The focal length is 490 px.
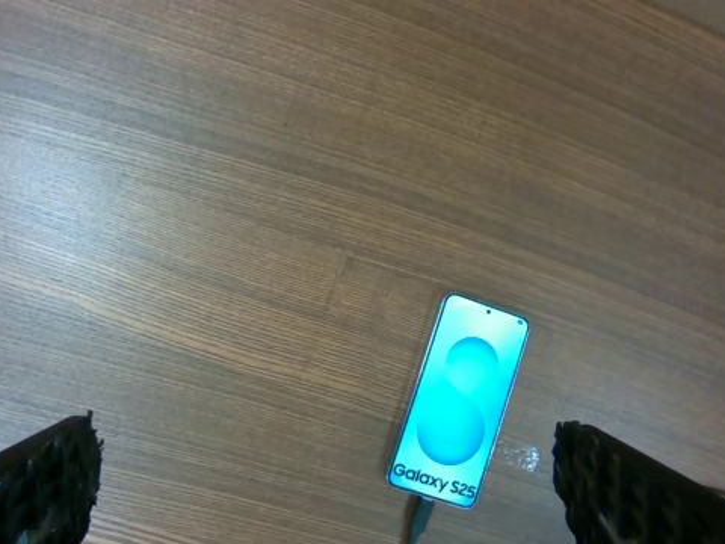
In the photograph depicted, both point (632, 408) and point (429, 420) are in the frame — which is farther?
point (632, 408)

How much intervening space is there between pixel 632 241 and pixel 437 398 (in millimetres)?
206

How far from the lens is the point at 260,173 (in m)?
0.35

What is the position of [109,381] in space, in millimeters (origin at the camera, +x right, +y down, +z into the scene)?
(-173, 75, 323)

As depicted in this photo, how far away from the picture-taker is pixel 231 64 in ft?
1.16

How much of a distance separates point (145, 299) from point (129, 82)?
0.508ft

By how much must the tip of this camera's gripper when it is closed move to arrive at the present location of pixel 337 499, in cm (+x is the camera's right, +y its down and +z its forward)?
(-1.2, 12.9, 25.4)

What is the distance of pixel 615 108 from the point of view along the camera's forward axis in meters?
0.41

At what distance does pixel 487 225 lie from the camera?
0.38 metres

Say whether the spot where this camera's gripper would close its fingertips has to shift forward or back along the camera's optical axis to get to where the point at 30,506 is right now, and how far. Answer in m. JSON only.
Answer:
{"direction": "back", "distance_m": 0.022}

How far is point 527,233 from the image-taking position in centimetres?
38.9

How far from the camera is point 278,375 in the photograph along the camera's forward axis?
34.6cm

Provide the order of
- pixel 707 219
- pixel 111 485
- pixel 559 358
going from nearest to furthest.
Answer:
1. pixel 111 485
2. pixel 559 358
3. pixel 707 219

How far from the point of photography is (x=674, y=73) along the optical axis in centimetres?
42.2

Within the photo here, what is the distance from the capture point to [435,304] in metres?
0.37

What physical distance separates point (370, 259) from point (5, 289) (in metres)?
0.25

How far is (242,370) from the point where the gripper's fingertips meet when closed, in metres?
0.26

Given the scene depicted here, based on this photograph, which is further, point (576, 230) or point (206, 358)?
point (576, 230)

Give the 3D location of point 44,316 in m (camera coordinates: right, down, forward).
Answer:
(-0.215, 0.030, 0.317)

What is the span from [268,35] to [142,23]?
0.09 m

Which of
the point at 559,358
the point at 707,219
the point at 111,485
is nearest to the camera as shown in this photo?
the point at 111,485

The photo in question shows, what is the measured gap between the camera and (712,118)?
42.7 centimetres

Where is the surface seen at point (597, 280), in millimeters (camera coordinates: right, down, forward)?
(186, 7, 398)

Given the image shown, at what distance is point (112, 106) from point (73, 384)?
194 millimetres

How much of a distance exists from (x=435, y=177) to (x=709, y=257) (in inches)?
9.59

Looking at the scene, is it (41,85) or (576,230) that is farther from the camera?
(576,230)

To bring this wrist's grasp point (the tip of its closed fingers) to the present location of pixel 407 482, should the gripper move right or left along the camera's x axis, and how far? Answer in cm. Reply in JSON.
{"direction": "right", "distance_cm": 3.8}
